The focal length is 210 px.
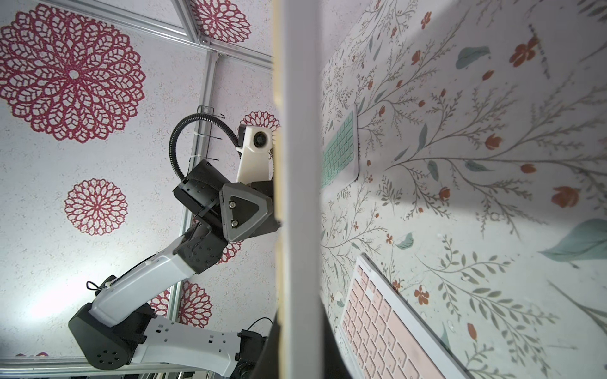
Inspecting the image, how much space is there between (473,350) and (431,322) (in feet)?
0.125

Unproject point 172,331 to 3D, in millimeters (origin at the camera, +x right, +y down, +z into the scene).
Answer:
(-262, 275, 429)

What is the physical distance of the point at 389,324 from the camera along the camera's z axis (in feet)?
0.778

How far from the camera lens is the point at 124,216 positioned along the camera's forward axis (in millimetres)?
678

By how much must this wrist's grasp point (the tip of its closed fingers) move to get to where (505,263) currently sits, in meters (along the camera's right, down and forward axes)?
(0.140, 0.000, 0.051)

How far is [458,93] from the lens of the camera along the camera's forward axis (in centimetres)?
20.1

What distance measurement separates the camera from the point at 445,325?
7.10 inches

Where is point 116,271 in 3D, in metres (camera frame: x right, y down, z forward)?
(-0.592, 0.257, 0.679)

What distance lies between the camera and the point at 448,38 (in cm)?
22.2

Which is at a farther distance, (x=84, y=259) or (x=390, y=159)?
(x=84, y=259)

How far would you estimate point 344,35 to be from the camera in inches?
21.38

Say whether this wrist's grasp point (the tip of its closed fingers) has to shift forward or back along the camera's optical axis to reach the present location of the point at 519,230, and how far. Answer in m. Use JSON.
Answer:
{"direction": "forward", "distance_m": 0.046}

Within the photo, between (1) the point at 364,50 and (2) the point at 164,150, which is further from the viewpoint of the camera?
(2) the point at 164,150

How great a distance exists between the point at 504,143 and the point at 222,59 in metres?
0.816

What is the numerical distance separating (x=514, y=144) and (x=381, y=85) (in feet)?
0.726

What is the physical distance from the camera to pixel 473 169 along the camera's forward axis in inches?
6.95

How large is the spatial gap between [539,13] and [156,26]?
0.869 metres

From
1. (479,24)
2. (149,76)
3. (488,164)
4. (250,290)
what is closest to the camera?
(488,164)

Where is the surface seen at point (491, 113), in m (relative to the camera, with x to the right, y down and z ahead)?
(0.152, -0.054, 0.169)

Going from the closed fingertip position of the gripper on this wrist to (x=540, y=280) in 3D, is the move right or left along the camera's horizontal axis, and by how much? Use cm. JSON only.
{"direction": "right", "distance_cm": 14.4}

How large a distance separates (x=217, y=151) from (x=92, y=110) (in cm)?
37.6

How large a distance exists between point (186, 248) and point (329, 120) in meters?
0.424

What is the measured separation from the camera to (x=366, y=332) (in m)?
0.273

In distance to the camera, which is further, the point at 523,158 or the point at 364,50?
the point at 364,50

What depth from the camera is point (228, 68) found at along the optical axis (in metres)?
0.746

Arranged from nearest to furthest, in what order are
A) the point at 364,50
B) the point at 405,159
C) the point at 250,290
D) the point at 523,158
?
the point at 523,158 → the point at 405,159 → the point at 364,50 → the point at 250,290

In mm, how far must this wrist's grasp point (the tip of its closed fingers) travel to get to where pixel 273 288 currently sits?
817
